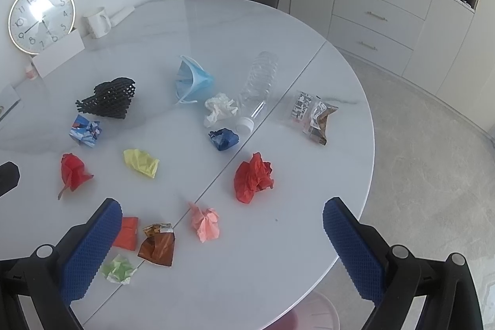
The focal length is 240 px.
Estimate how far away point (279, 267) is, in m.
0.305
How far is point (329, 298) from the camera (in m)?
0.817
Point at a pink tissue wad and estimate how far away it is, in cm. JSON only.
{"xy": [204, 221], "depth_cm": 33.6}
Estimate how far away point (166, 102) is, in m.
0.526
